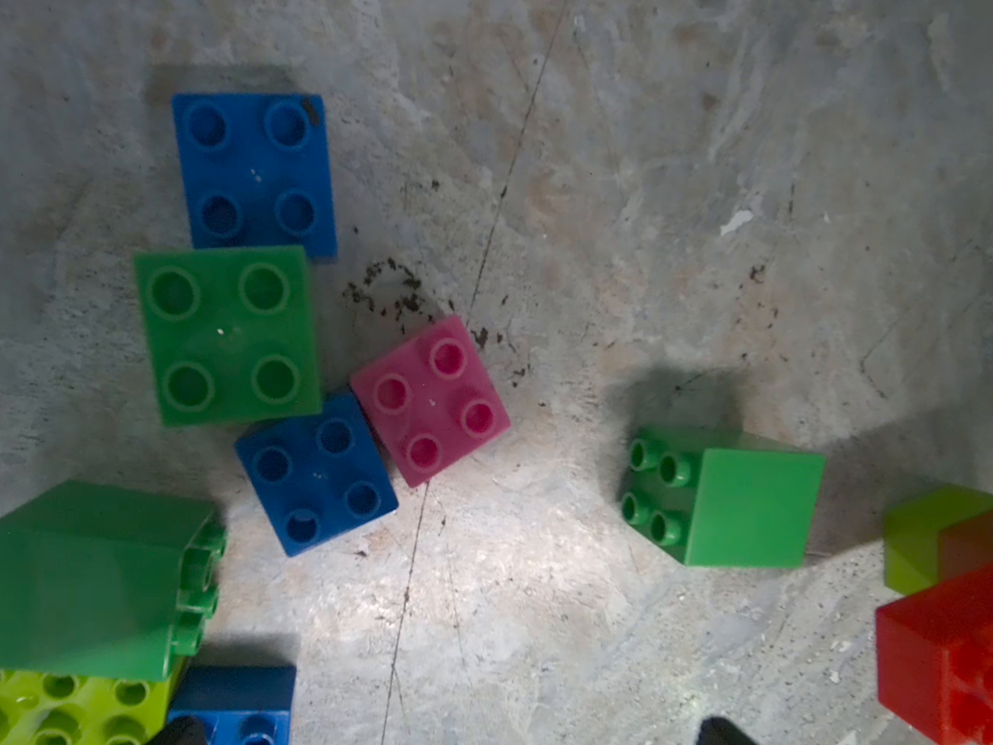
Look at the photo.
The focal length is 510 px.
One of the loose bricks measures 32 mm across.
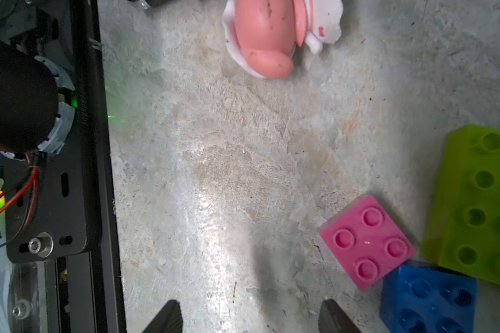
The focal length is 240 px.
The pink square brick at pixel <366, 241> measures 31 mm across.
